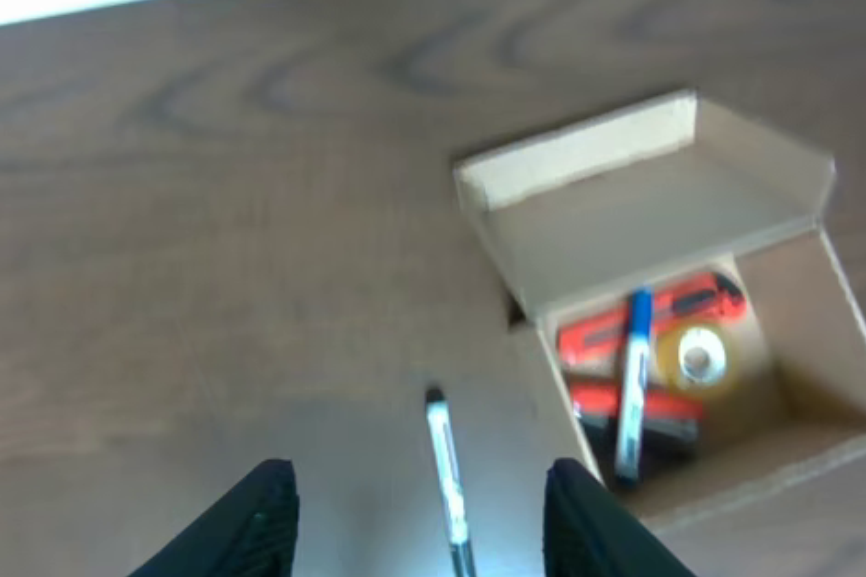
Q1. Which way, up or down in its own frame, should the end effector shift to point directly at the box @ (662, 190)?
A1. down

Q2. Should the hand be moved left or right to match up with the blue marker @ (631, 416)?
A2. right

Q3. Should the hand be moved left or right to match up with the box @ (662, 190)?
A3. right

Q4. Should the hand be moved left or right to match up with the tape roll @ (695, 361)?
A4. right

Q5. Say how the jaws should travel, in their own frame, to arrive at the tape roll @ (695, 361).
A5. 0.213 m to the right, 0.181 m down and 0.307 m forward

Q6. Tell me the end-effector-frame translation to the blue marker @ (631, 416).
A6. 0.151 m to the right, 0.194 m down and 0.258 m forward

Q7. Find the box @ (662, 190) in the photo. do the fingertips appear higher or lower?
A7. lower

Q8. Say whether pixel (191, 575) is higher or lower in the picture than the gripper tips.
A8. lower

